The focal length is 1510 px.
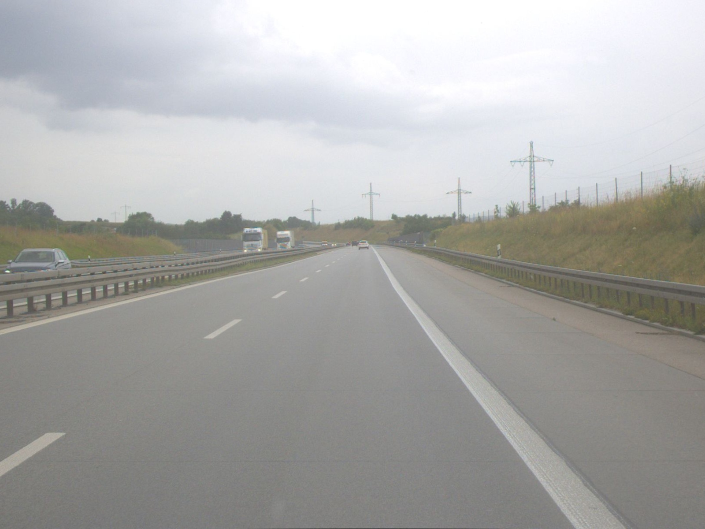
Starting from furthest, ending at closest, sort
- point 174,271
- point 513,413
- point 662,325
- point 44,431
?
point 174,271 > point 662,325 > point 513,413 > point 44,431

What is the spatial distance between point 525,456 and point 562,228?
61374 millimetres

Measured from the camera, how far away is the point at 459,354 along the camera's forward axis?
67.2 ft

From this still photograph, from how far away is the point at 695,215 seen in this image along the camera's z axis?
136 feet

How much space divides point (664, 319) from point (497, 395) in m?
13.2

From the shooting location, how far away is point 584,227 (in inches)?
2527

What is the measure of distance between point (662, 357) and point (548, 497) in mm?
11710

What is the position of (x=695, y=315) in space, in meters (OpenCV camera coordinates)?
(5.84, 0.86, 25.67)

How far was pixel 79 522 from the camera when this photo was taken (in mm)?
8246

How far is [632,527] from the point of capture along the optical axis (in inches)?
319

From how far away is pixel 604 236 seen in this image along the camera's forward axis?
5594 centimetres

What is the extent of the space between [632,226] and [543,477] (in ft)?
140

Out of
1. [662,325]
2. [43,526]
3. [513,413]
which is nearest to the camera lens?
[43,526]

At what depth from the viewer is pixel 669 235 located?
43.4 metres

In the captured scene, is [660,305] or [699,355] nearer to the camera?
[699,355]

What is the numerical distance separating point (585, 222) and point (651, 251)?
73.4ft

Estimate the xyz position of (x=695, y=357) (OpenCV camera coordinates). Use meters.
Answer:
(4.57, 1.23, 20.09)

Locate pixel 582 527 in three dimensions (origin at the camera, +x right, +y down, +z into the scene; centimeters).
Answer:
(124, 141, 813)

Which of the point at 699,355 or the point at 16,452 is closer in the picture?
the point at 16,452

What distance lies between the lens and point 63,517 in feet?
27.8

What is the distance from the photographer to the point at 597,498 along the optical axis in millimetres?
9007

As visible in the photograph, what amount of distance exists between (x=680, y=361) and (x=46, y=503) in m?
12.0

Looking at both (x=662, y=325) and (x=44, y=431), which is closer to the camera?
(x=44, y=431)
